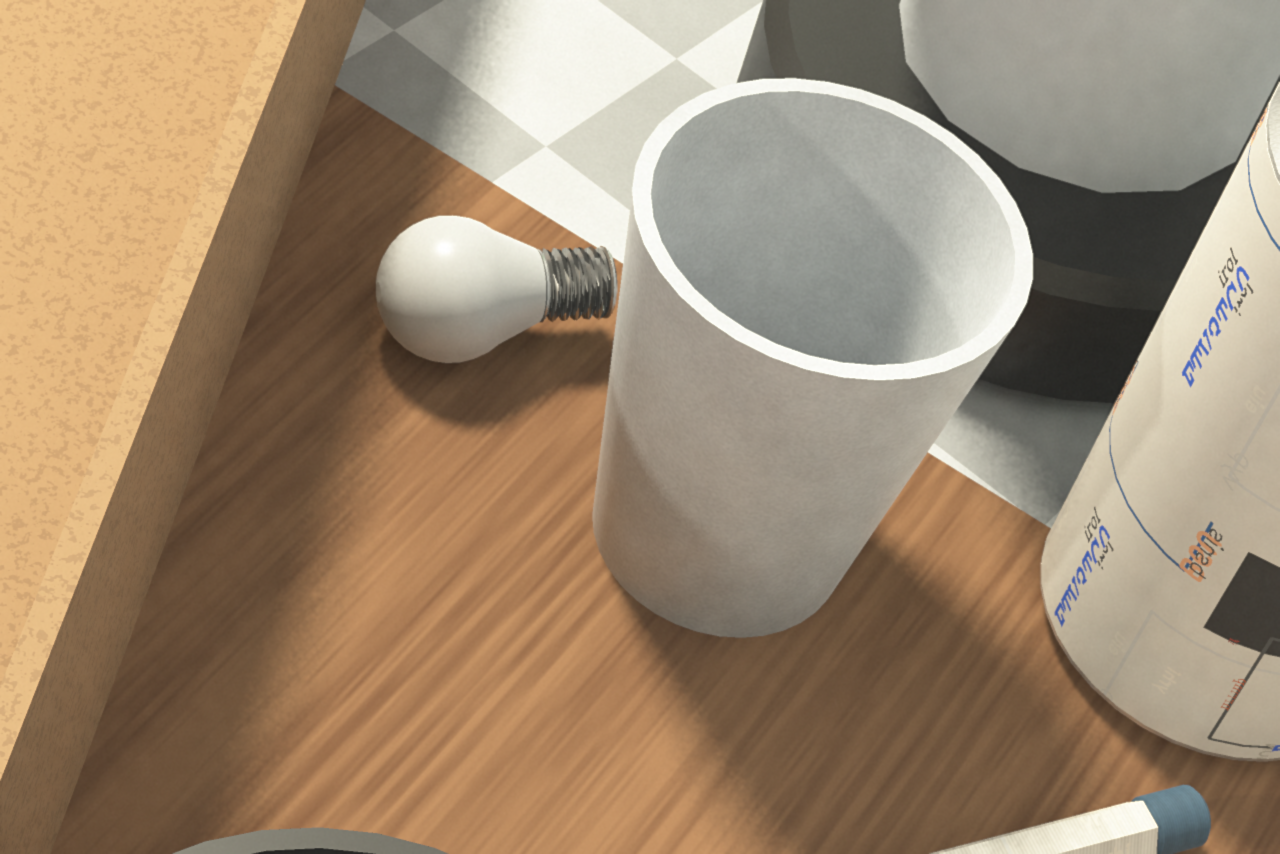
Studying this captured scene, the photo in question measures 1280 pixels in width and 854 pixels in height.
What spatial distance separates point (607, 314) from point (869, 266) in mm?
59

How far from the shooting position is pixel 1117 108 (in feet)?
1.801

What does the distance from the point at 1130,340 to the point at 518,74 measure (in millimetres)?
138

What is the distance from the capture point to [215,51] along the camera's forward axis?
23.00 inches

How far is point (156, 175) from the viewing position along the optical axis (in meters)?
0.559

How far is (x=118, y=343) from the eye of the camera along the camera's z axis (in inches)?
20.88

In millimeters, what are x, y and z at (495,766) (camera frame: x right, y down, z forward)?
(-24, 57, 492)

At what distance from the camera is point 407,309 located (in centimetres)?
53.0

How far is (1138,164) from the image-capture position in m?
0.561

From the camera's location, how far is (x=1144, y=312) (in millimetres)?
553

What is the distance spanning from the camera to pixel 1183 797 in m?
0.505

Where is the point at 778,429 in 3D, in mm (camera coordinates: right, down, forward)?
(22, 0, 466)

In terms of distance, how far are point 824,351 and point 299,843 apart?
190 mm

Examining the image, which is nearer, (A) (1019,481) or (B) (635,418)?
(B) (635,418)

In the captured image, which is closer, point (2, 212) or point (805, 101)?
point (805, 101)

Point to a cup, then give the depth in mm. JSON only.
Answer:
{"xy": [812, 268], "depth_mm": 518}

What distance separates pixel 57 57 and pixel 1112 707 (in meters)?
0.238

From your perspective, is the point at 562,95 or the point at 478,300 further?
the point at 562,95
